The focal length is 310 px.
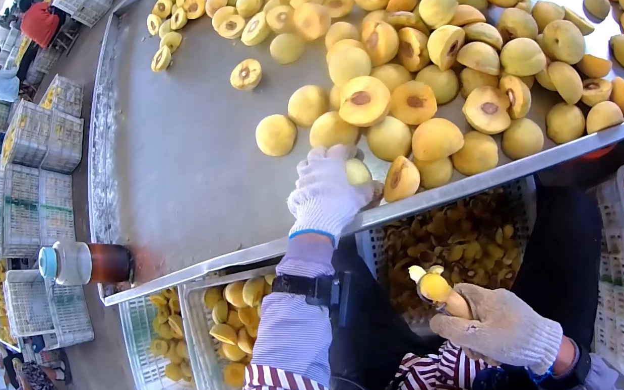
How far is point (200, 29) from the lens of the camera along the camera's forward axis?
68.2cm

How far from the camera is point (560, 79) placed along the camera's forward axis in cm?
30.6

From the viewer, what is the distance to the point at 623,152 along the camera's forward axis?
0.493 meters

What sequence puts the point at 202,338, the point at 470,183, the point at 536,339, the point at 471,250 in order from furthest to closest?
the point at 202,338
the point at 471,250
the point at 470,183
the point at 536,339

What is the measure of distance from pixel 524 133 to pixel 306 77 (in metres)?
0.395

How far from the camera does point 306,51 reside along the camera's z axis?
55.8 centimetres

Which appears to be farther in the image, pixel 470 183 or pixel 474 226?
pixel 474 226

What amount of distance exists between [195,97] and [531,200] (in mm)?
725

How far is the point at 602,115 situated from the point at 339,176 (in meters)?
0.388

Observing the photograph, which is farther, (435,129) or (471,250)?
(471,250)

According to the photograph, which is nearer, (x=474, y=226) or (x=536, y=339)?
(x=536, y=339)

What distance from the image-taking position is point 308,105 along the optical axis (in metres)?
0.480

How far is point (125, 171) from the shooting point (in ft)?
2.375

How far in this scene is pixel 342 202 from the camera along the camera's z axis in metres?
0.377

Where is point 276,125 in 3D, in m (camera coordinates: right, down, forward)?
(-0.058, -0.113, 0.497)

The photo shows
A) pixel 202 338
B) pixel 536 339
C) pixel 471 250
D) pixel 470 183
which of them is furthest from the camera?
pixel 202 338

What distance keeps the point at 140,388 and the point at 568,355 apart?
117.6 centimetres

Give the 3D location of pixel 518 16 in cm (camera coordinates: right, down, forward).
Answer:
(29.1, -26.6, 32.0)

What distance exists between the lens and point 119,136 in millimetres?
785

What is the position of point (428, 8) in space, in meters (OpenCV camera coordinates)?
(0.167, -0.281, 0.379)

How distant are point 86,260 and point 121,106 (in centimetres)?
49.8

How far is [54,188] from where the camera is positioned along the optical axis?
1471 millimetres

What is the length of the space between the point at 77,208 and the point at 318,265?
1984mm
